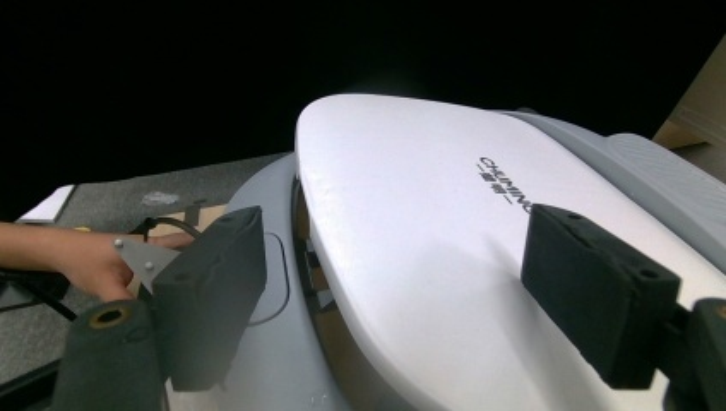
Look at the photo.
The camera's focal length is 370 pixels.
the surface at (552, 293) depth (from camera)	86 mm.
the surface at (699, 273) depth (from camera)	121 mm.
the surface at (692, 117) depth (from camera)	1400 mm.
the surface at (704, 119) depth (from camera)	1361 mm.
the surface at (55, 256) depth (from camera)	340 mm.
the surface at (53, 351) depth (from camera)	1113 mm.
estimated depth of the surface at (333, 370)	114 mm.
